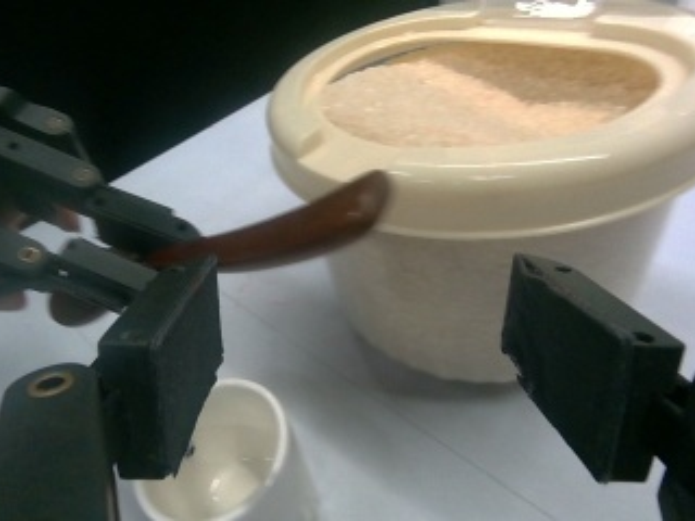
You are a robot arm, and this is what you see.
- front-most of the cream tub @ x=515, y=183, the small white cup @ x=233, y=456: cream tub
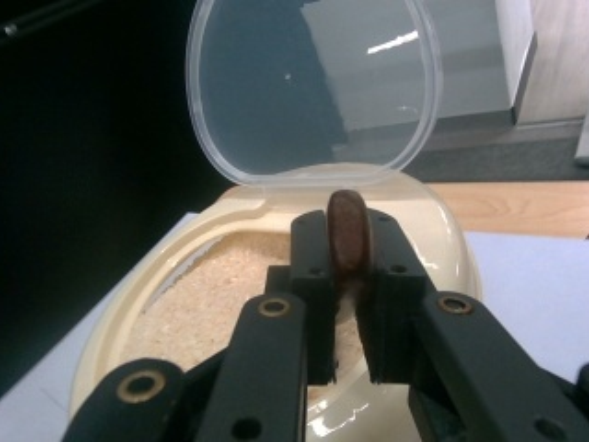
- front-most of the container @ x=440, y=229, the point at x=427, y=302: point at x=427, y=302
